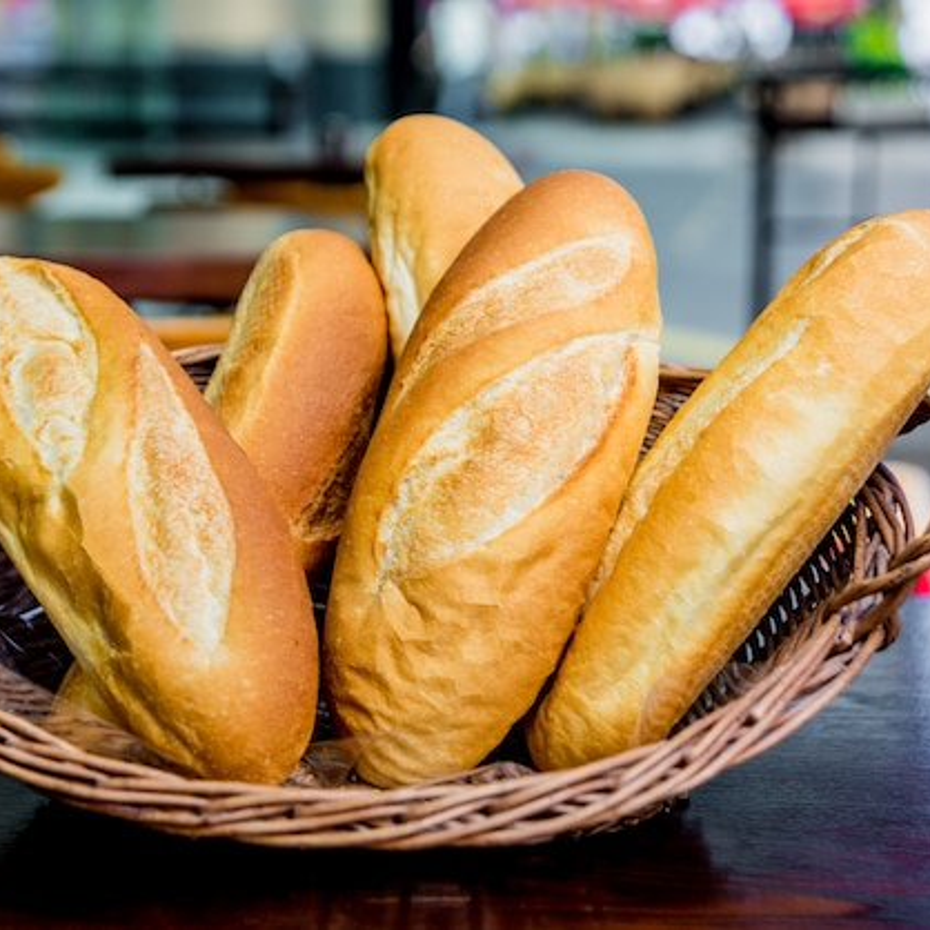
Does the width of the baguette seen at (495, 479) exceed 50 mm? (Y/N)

Y

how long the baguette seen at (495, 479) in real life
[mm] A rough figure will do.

236 mm

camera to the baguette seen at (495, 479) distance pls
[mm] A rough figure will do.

855 mm

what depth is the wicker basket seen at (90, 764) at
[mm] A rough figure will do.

755 mm

